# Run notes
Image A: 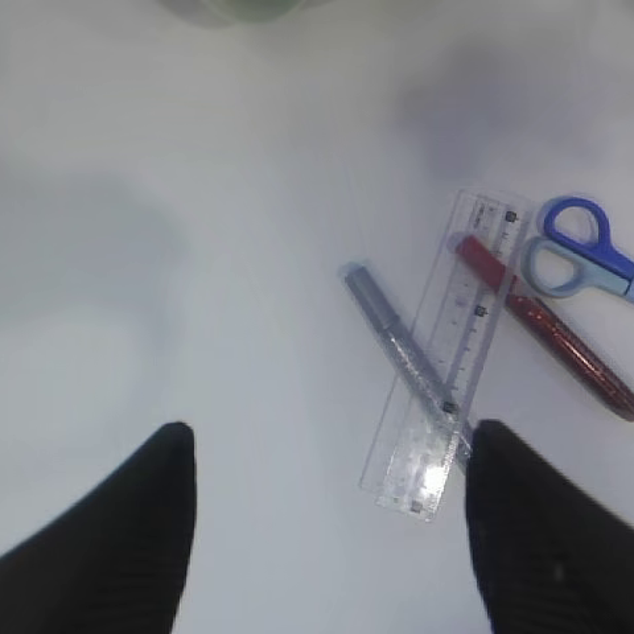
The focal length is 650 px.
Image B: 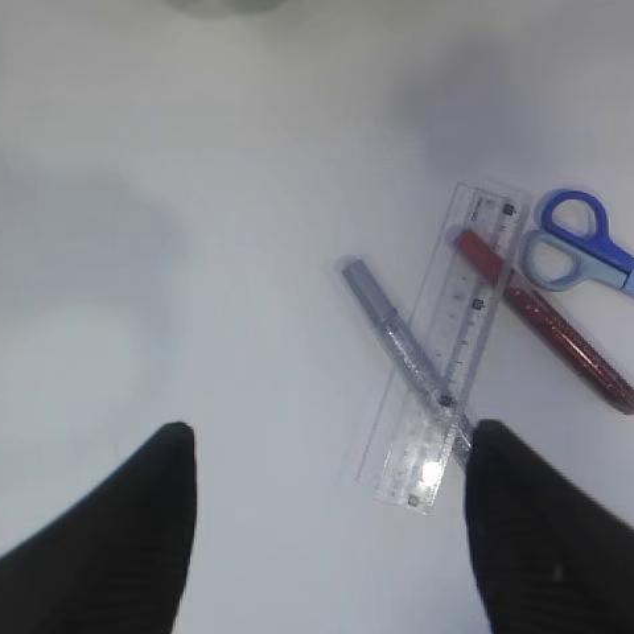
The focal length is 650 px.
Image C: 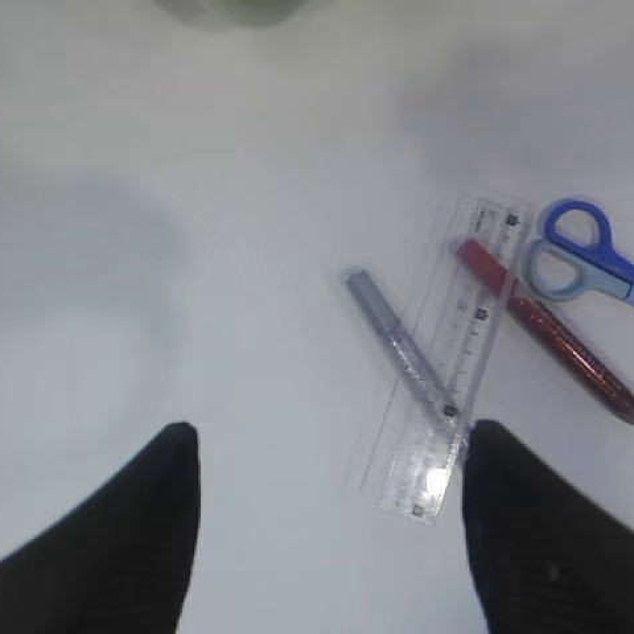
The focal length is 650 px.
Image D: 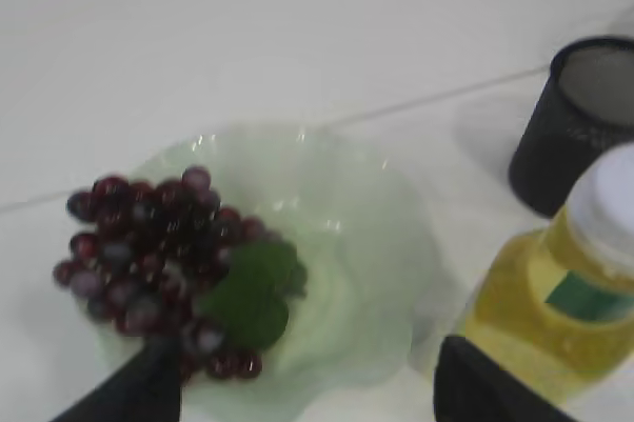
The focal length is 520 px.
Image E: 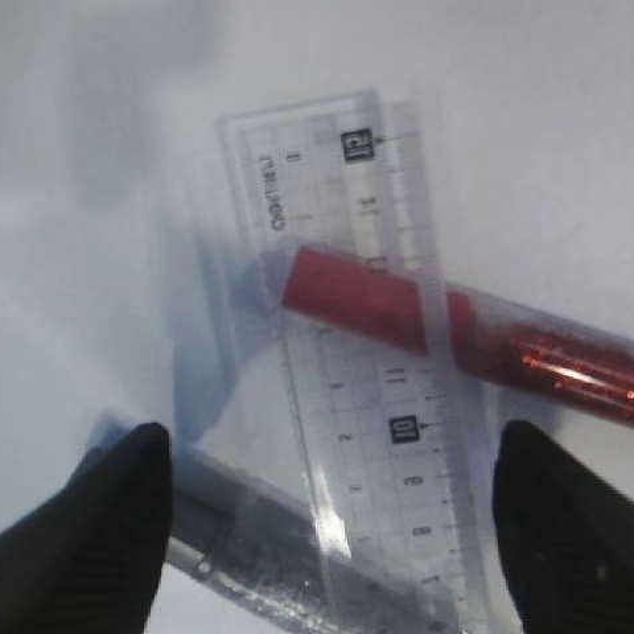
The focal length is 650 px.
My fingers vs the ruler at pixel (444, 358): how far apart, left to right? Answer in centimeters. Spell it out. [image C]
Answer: Right six centimetres.
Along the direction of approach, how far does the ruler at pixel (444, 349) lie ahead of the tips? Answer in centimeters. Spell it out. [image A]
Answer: Twenty centimetres.
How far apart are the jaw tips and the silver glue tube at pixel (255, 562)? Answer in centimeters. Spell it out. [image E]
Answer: Three centimetres.
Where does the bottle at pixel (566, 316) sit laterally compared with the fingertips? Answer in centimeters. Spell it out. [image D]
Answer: Right ten centimetres.
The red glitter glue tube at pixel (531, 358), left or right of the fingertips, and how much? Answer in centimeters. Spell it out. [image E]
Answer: Right four centimetres.
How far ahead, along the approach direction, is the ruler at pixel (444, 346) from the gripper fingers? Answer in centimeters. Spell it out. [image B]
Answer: Twenty centimetres.
